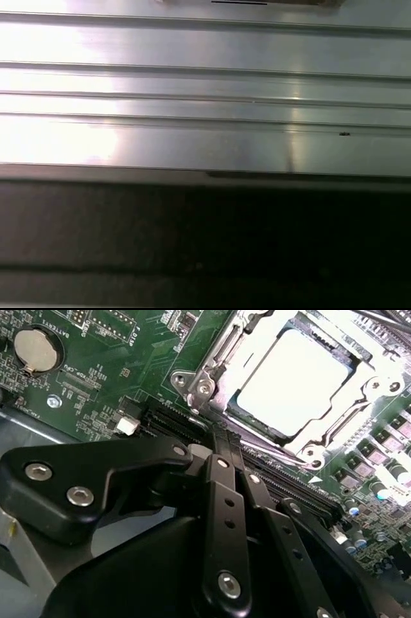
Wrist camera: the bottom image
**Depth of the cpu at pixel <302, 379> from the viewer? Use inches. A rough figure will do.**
around 6 in

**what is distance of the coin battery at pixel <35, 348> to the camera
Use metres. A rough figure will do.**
around 0.13 m

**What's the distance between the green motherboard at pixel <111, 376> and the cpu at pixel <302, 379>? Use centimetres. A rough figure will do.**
around 9 cm

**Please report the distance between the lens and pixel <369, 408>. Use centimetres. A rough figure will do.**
around 15 cm

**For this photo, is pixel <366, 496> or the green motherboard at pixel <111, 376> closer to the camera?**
the green motherboard at pixel <111, 376>

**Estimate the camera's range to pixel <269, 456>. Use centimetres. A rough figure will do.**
around 17 cm

